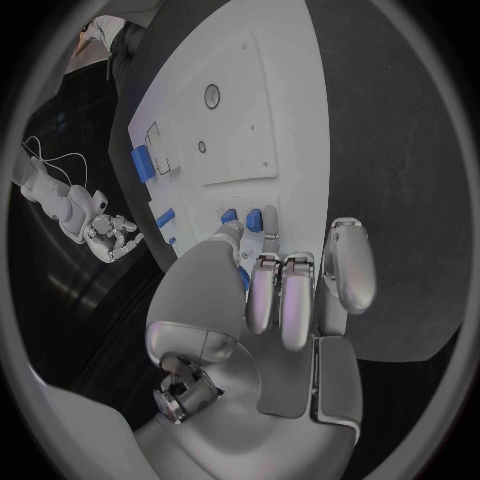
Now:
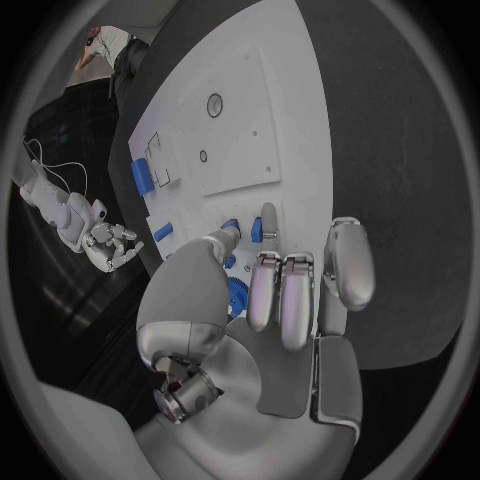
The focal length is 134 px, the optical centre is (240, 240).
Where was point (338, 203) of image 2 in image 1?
[334, 202]
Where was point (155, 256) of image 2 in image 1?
[158, 239]
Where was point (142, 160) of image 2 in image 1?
[142, 147]
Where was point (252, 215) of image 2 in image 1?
[249, 207]
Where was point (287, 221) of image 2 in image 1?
[283, 214]
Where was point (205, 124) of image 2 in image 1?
[203, 115]
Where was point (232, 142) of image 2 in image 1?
[230, 135]
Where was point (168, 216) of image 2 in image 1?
[170, 202]
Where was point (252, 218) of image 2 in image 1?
[249, 209]
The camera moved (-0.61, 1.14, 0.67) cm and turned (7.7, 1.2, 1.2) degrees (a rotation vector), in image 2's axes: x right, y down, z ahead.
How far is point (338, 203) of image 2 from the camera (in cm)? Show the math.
In image 1: (334, 202)
Lens distortion: too large to triangulate
Depth by eye ≈ 10.4 cm
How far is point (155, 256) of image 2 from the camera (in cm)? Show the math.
In image 1: (158, 239)
Lens distortion: too large to triangulate
Depth by eye ≈ 38.2 cm
